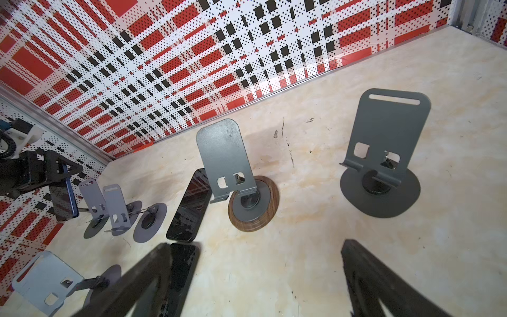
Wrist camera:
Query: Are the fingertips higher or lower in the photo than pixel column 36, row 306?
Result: Higher
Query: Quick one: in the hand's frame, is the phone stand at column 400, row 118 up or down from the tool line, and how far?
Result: 1.6 inches up
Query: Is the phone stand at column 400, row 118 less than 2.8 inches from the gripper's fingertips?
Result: No
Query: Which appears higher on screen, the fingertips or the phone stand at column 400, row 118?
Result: The phone stand at column 400, row 118
